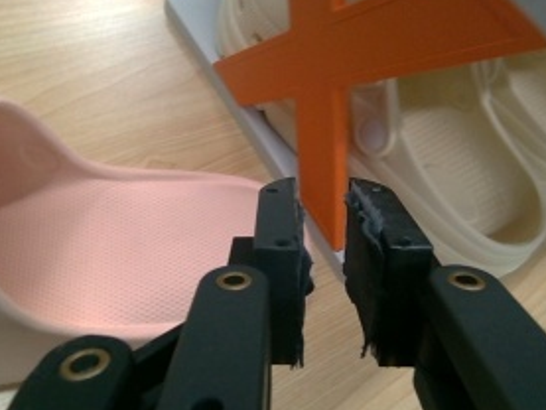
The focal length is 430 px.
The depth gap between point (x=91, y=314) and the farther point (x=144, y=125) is 3 in.
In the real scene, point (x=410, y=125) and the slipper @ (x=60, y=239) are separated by 8 in, point to point.
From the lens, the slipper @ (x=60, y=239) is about 8 in away.
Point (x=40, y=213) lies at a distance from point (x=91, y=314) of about 2 in.
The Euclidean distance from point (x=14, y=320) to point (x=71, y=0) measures 9 in.
